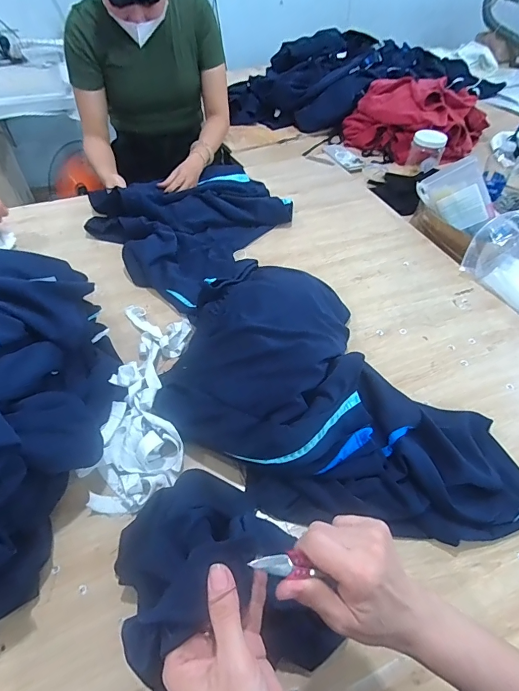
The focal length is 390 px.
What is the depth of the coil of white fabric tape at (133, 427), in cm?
63.6
